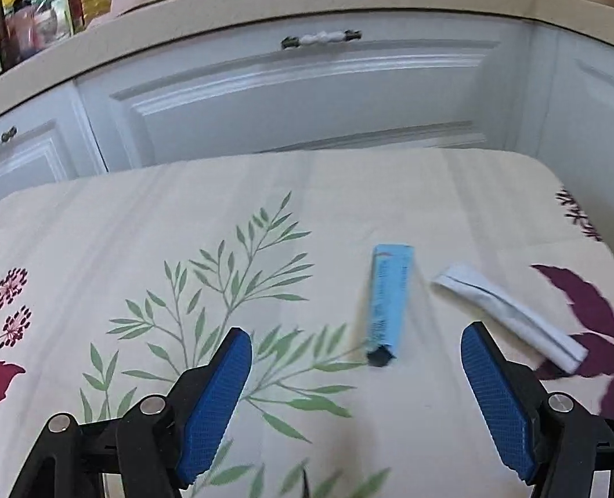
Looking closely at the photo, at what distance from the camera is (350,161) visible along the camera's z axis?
313 mm

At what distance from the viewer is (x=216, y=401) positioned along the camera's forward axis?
90 mm

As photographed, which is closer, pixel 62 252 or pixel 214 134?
pixel 62 252

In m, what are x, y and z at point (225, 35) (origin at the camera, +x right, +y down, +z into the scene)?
(-0.126, -0.301, 0.435)

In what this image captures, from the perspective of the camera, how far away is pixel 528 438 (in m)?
0.06

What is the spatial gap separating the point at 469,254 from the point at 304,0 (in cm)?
41.9

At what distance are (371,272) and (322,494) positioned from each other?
0.13m

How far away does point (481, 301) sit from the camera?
173mm

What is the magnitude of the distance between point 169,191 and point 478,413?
304 mm

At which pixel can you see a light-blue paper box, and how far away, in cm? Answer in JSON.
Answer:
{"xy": [387, 302], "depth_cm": 17.8}

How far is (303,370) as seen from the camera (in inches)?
6.60

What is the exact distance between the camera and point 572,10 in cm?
35.1

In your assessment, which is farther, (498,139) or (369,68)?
(498,139)

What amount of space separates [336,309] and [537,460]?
0.14 meters

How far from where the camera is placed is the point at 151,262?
24.3 centimetres

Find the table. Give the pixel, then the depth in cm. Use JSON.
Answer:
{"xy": [60, 271], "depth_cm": 25.3}

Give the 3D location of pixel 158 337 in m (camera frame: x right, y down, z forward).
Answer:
(-0.089, 0.051, 0.193)

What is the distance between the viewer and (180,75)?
1.520 feet

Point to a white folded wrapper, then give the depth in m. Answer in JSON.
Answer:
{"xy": [507, 316], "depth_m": 0.159}

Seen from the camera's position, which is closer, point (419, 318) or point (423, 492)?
point (423, 492)
